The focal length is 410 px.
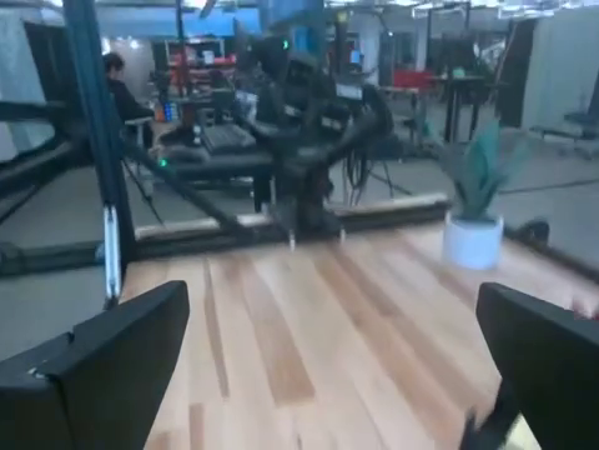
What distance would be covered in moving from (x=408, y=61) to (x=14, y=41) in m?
2.979

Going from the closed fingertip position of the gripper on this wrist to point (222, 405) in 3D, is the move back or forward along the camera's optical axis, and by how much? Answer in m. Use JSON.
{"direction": "forward", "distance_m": 0.329}

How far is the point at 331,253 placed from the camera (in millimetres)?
776

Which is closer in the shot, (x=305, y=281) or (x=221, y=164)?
(x=305, y=281)

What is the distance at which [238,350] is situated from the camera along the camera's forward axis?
523mm

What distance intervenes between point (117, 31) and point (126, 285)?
322.2 cm

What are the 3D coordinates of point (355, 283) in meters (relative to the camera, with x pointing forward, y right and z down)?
(0.674, 0.092, 0.097)

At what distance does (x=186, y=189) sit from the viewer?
73.0cm

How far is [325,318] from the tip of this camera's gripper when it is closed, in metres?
0.488

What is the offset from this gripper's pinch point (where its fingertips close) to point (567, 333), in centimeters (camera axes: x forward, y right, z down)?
(-3.3, 4.1, 0.1)

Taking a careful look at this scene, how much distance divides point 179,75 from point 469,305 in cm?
317.7

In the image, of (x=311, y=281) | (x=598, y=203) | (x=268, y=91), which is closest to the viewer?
(x=268, y=91)

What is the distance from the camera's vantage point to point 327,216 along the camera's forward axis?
0.849 metres

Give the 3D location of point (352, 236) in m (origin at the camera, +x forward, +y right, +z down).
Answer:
(0.849, 0.111, 0.025)

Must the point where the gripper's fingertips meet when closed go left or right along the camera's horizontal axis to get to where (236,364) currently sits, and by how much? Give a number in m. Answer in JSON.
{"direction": "left", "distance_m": 0.088}

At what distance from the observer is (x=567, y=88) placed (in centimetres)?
386.0

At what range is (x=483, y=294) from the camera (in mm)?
105

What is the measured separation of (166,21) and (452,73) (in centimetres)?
253.1

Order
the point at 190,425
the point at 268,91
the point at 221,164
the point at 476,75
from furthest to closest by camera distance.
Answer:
the point at 476,75
the point at 221,164
the point at 268,91
the point at 190,425

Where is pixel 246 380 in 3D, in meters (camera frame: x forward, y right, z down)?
(0.473, -0.063, 0.183)

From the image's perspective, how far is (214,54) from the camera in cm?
319.7

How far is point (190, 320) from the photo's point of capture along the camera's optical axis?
589 millimetres

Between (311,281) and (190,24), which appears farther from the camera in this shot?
(190,24)

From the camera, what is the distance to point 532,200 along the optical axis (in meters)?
3.284

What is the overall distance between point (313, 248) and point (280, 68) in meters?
0.339

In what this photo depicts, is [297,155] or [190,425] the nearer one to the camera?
[190,425]

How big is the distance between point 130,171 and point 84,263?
0.195 metres
